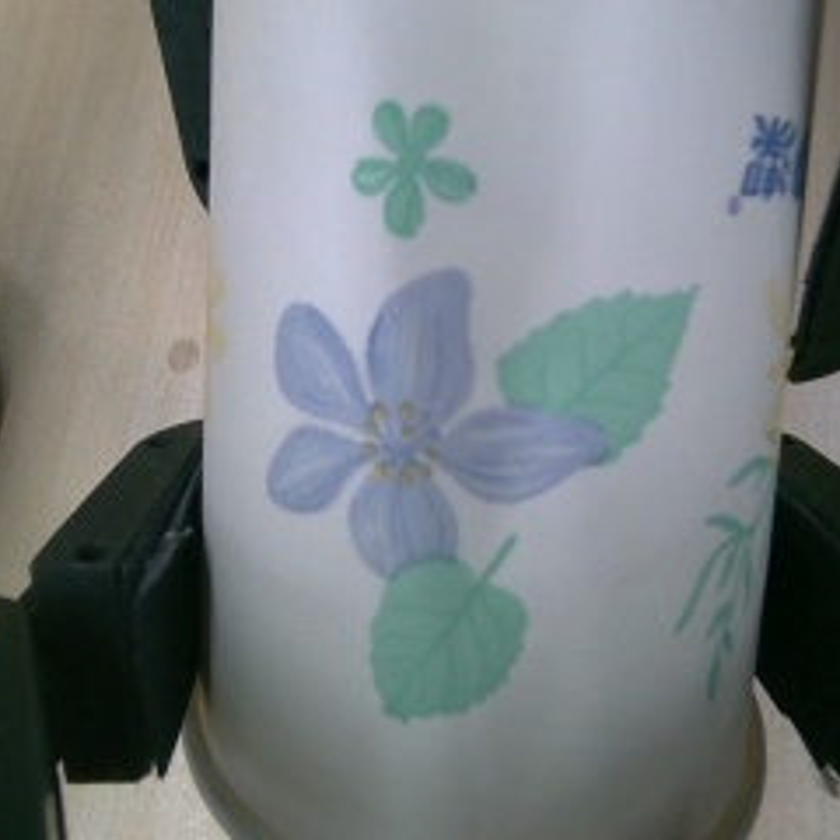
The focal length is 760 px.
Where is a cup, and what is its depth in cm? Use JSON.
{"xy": [509, 183], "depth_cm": 4.8}
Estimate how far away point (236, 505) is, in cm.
6.2
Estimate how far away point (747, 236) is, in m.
0.05
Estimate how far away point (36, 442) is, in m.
0.14
